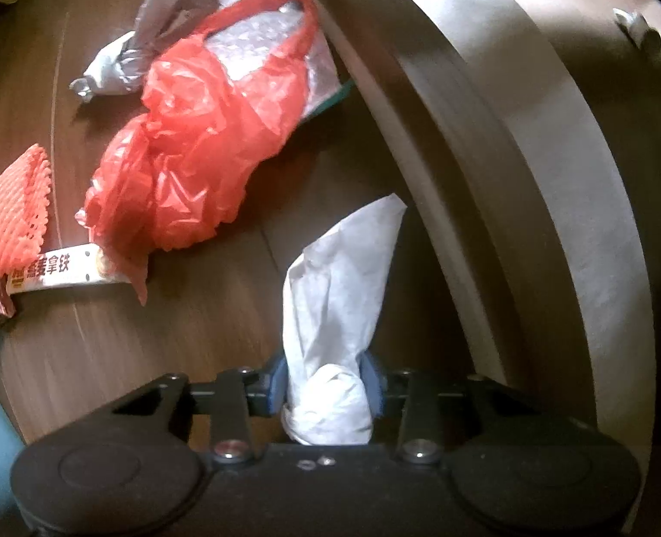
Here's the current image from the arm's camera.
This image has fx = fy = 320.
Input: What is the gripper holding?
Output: A crumpled white tissue or paper
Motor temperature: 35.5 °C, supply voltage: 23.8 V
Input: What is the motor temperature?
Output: The motor temperature is 35.5 °C.
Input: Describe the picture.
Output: A black gripper with blue pads grips a crumpled white piece of tissue or paper above a brown wooden floor, with a red plastic bag, wrappers and a red foam net nearby and a curved object on the right.
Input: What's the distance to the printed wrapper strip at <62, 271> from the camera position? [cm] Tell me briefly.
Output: 13.2 centimetres or so.
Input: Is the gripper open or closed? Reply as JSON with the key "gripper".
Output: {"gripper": "closed"}
